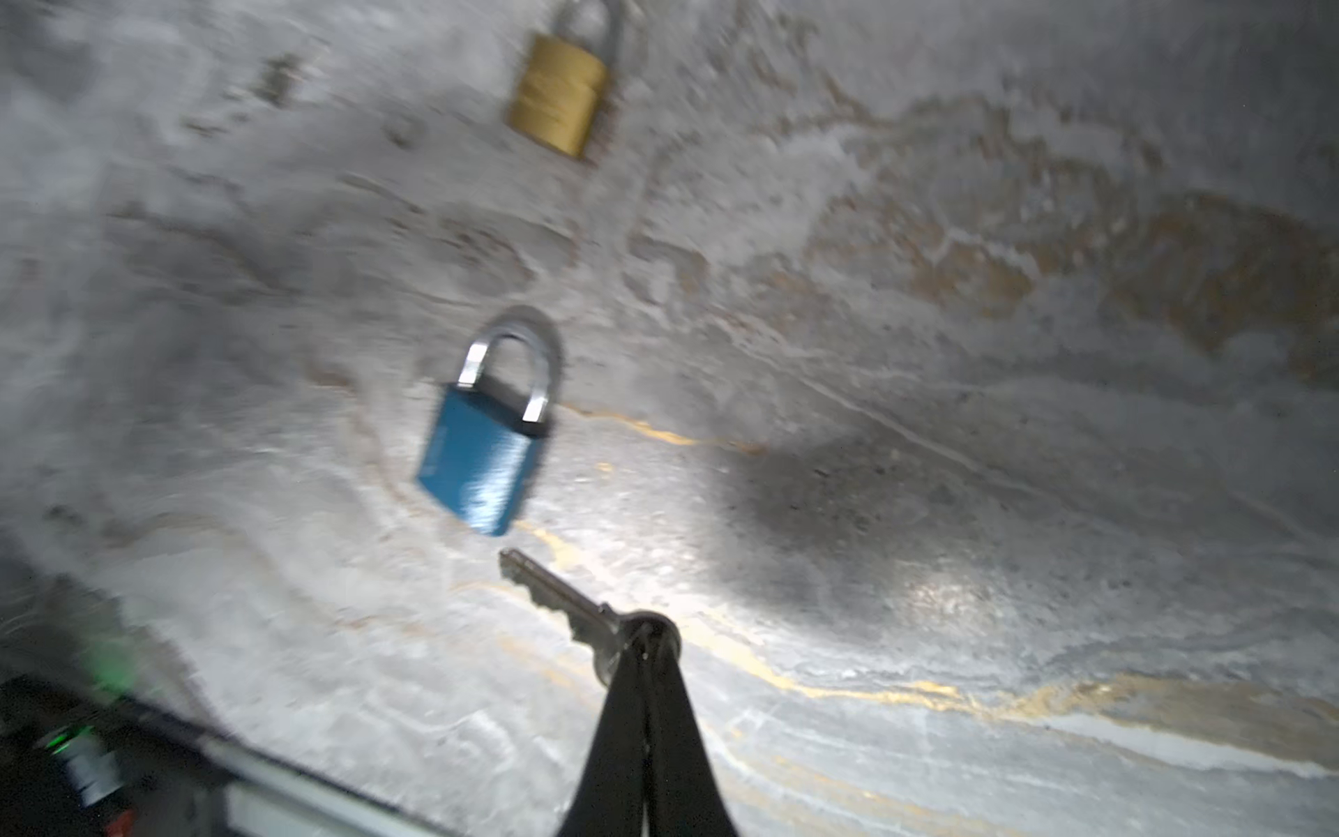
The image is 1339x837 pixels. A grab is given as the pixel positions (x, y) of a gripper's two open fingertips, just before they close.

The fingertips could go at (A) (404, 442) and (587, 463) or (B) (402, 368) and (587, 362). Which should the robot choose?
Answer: A

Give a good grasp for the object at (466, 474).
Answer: [[425, 409], [560, 501]]

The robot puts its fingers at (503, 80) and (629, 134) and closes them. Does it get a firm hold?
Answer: Yes

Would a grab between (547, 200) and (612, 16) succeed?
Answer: Yes

